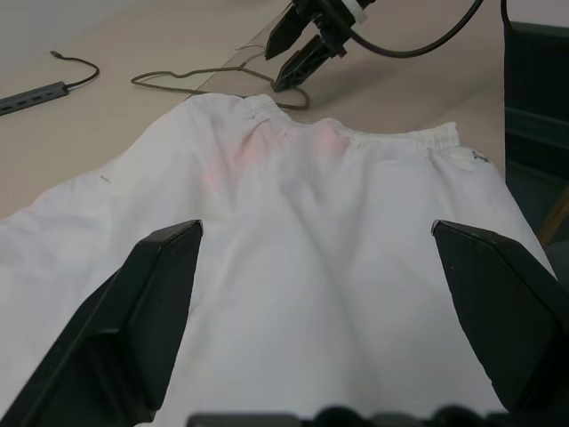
<question>Compute the depth of the spot at (x=283, y=310) in camera coordinates.</question>
<answer>Around 219 mm.</answer>
<question>Estimate how far the spot at (x=233, y=314) lies from the spot at (x=283, y=310) in the physical scene.</question>
<answer>About 31 mm apart.</answer>
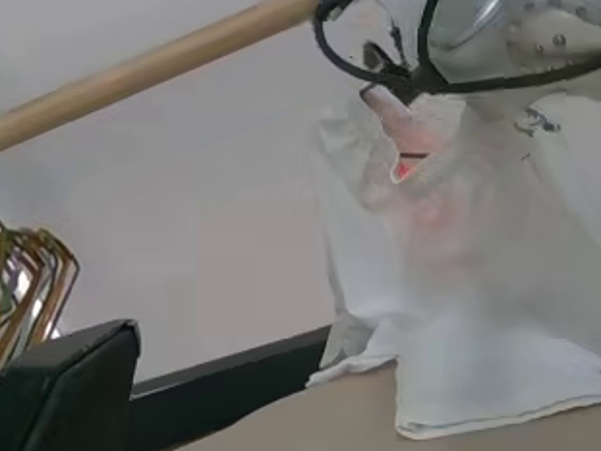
<question>Compute the depth of the spot at (x=439, y=26) in camera coordinates.</question>
<answer>Around 374 mm.</answer>
<question>Estimate how far the spot at (x=439, y=26) lies from the spot at (x=543, y=200) in the physical scene.</question>
<answer>About 228 mm apart.</answer>
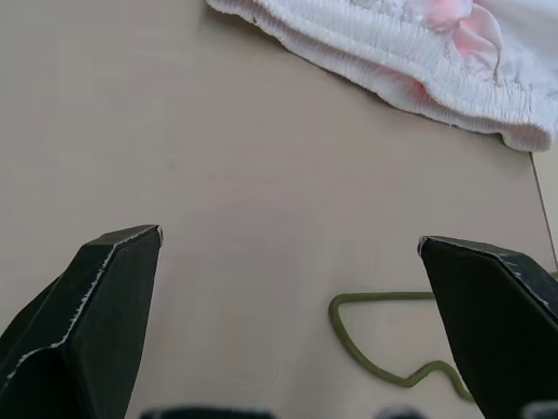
<question>Compute the depth of the spot at (x=474, y=80) in camera coordinates.</question>
<answer>Around 264 mm.</answer>
<question>Estimate how far the spot at (x=471, y=110) lies from the spot at (x=98, y=344) in the physical scene.</question>
<answer>About 249 mm apart.</answer>
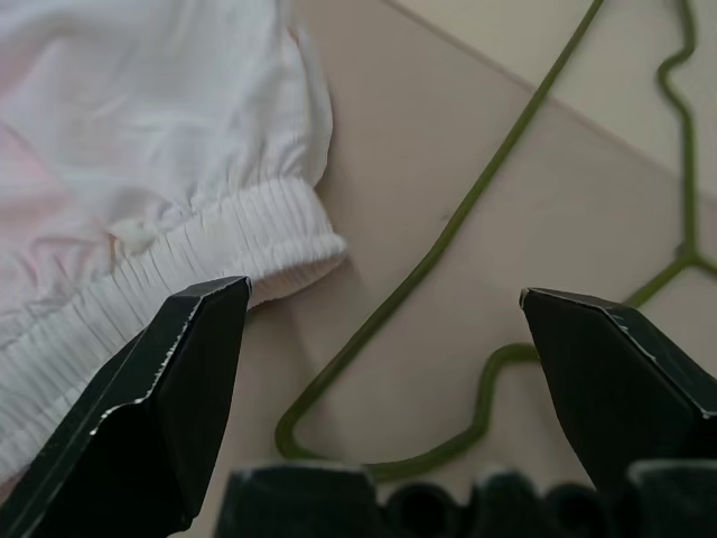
<question>Compute the depth of the spot at (x=110, y=194) in camera coordinates.</question>
<answer>Around 124 mm.</answer>
<question>Estimate how far the spot at (x=381, y=335) lies from the spot at (x=113, y=76) in the physical scene.</question>
<answer>About 115 mm apart.</answer>
